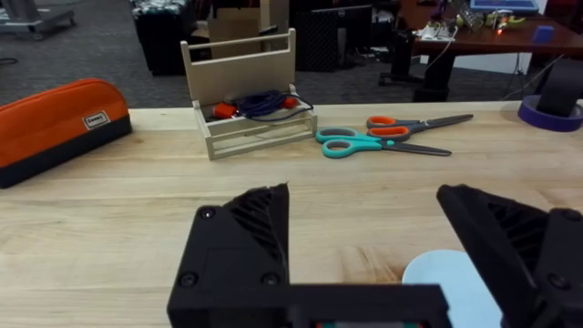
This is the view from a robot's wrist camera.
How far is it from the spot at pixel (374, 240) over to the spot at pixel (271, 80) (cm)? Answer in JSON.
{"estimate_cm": 34.0}
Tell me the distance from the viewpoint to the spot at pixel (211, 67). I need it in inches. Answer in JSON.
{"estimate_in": 20.9}
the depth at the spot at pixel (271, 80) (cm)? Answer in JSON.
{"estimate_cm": 58.7}
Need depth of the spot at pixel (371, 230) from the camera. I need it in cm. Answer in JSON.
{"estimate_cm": 39.2}
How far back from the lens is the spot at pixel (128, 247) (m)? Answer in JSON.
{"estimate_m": 0.377}
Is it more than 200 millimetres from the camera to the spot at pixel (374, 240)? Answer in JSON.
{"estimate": true}
